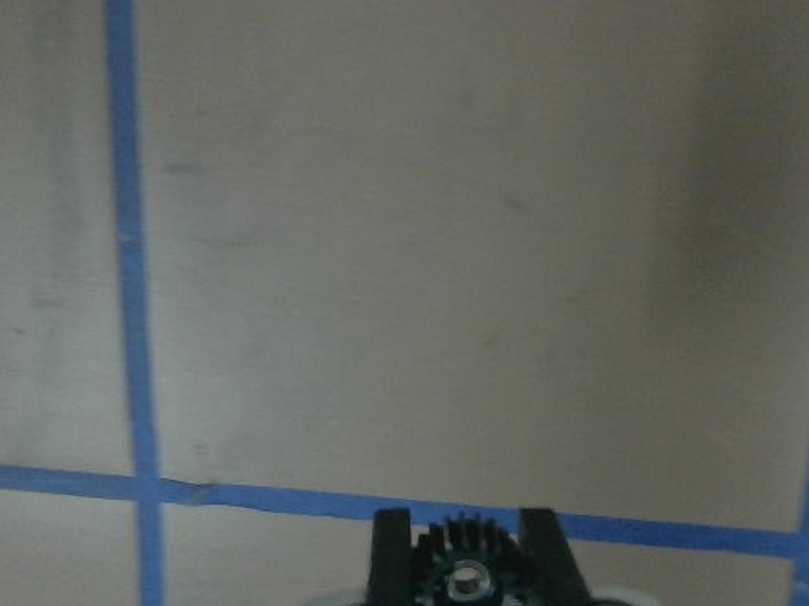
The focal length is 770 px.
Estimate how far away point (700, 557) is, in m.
0.276
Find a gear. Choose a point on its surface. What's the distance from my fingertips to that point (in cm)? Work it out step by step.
Where the fingertips would meet: at (463, 557), depth ~ 16.0 cm
Gear: at (467, 560), depth ~ 13.9 cm
Ahead = object depth - fingertip depth = 13.9 - 16.0 = -2.1 cm
Right of the fingertips ~ -0.1 cm
Down from the fingertips ~ -0.7 cm
Total distance = sqrt(ahead**2 + right**2 + down**2) = sqrt((-2.1)**2 + (-0.1)**2 + (-0.7)**2) = 2.2 cm
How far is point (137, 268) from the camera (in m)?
0.271
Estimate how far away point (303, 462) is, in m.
0.282
